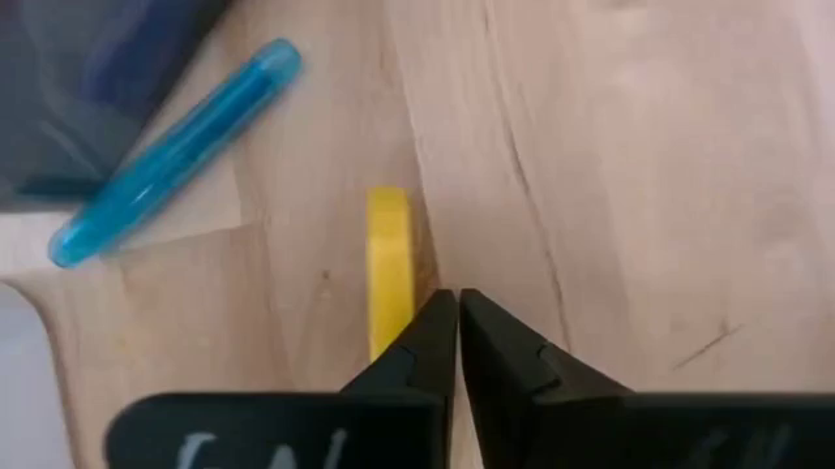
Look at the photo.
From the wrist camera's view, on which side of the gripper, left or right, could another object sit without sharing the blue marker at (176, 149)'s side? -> right
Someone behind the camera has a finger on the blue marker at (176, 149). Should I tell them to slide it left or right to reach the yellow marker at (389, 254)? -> right
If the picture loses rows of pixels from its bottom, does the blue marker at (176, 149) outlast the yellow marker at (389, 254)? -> yes
